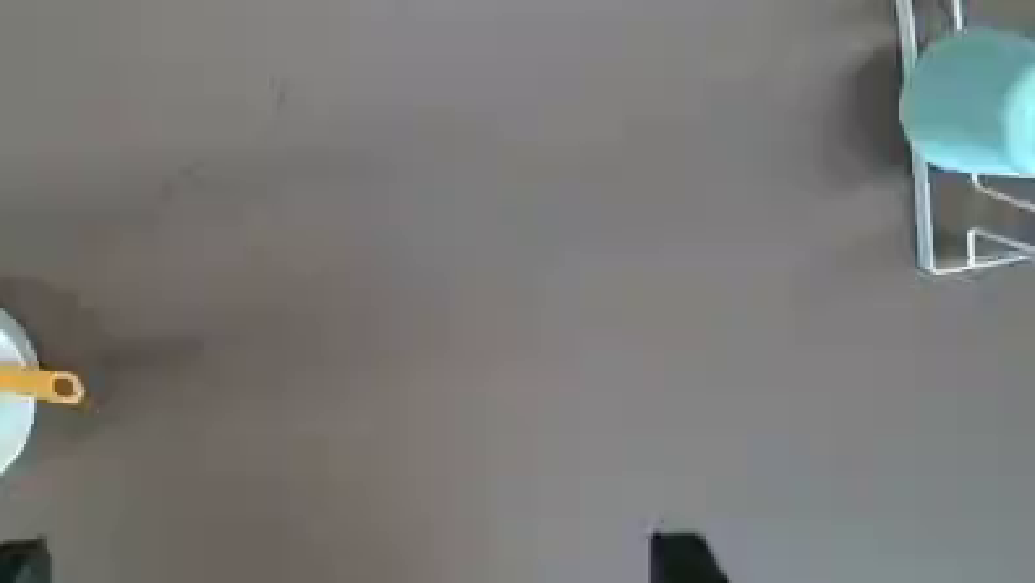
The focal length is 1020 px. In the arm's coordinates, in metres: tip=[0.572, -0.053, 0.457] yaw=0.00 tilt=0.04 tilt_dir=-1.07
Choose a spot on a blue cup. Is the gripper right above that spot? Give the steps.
Blue cup: pixel (997, 103)
Spot straight below the gripper: (391, 167)
Error right in the picture ≈ 0.283 m
Error up in the picture ≈ 0.045 m
Picture right, in the arm's axes = (cos(yaw), sin(yaw)) = (cos(0.00), sin(0.00)) = (1.000, 0.000)
Picture up, in the arm's axes = (-sin(yaw), cos(yaw)) = (0.000, 1.000)
Move = error right * picture right + error up * picture up = 0.283 * (1.000, 0.000) + 0.045 * (0.000, 1.000) = (0.283, 0.045) m
Goal = tip + move = (0.572, -0.053) + (0.283, 0.045) = (0.855, -0.008) m
Length of the move = sqrt(0.283^2 + 0.045^2) = 0.287 m
Lined up (within 0.02 m)? 0.287 >= 0.02, so no
